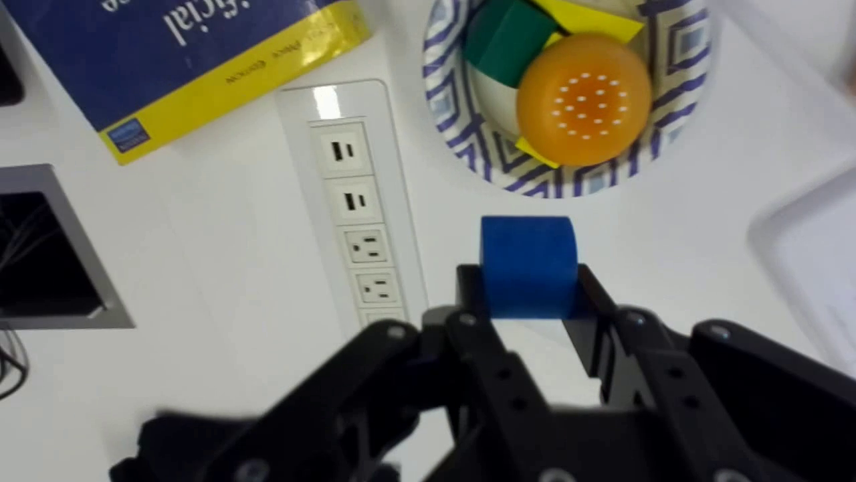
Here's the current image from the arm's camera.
[request] A curtain drawn across the picture starting from the right side would cover which first, the outlet strip or the green block near column 509, row 31?
(A) the outlet strip (B) the green block
[reply] B
[request] A robot must reject the incorrect claim about distance to the camera. Which does it reject: the blue block near column 527, row 243 is nearer or the outlet strip is nearer?
(A) the outlet strip is nearer (B) the blue block is nearer
[reply] A
[request] If you extend the line from the blue block near column 527, row 243 through the outlet strip beyond the outlet strip, does it keep heading left or right horizontally?
(A) left (B) right
[reply] A
[request] Scanning the photo from top to bottom, do you reach the blue block near column 527, row 243 before the outlet strip?
(A) yes (B) no
[reply] B
